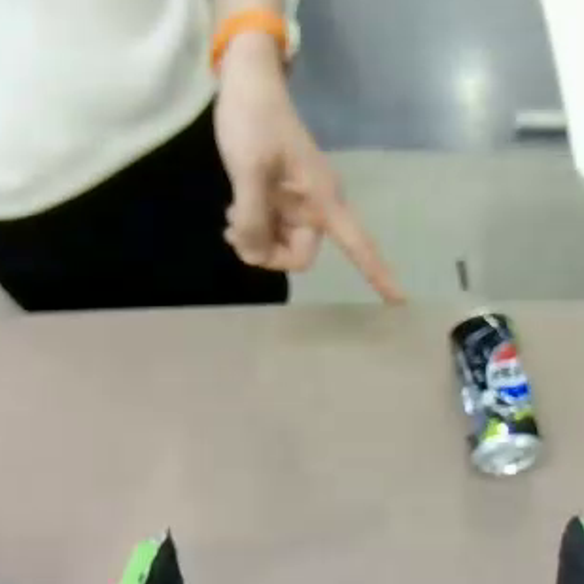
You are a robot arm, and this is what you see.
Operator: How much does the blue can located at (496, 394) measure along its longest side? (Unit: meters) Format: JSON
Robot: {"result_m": 0.121}
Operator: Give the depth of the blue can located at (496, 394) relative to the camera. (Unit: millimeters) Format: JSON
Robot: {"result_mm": 482}
